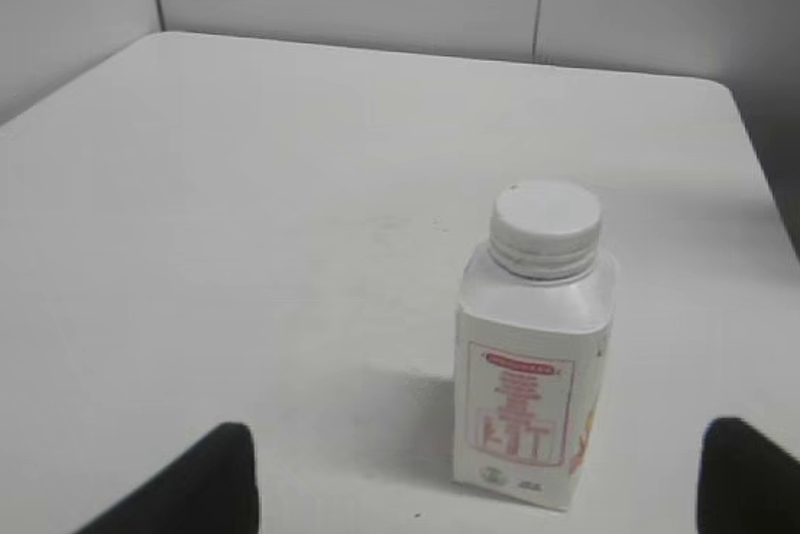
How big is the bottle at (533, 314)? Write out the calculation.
True size ≈ 13.4 cm
Endpoints: (504, 494), (556, 181)
Size in pixels = sqrt((556 - 504)^2 + (494 - 181)^2) = 317 px
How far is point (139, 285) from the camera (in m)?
0.406
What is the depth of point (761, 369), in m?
0.370
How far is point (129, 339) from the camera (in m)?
0.370
